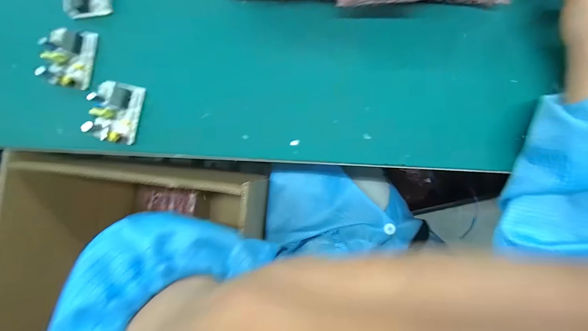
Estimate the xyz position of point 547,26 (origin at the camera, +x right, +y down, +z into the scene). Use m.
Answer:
(0.305, -0.167, 0.307)

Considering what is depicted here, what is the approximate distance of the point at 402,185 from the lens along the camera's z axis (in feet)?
2.948

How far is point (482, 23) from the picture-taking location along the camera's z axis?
0.321 meters

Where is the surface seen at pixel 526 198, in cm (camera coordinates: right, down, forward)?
(27.6, 3.9, 30.3)

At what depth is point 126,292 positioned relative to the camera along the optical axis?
14.2cm

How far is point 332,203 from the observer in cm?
46.4

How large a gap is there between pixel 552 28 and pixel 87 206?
0.896m

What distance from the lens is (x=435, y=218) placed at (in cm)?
109.1

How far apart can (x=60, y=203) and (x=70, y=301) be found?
1.784 feet

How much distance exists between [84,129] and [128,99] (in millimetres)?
71

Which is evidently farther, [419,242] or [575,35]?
[419,242]

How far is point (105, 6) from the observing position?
14.45 inches

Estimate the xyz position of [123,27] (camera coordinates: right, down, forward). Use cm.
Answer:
(-24.7, -20.1, 37.1)

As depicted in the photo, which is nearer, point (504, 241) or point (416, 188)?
point (504, 241)

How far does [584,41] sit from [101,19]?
1.951ft

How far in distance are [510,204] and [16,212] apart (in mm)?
746

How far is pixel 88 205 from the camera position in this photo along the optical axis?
2.009 ft

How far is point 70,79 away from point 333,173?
43.3 cm

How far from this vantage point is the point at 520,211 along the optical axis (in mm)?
304

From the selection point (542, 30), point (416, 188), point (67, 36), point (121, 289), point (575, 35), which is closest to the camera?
point (121, 289)

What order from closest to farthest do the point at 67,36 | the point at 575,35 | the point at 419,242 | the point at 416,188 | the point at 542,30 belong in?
the point at 575,35, the point at 542,30, the point at 67,36, the point at 419,242, the point at 416,188

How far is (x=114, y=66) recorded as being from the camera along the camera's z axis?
0.369 meters
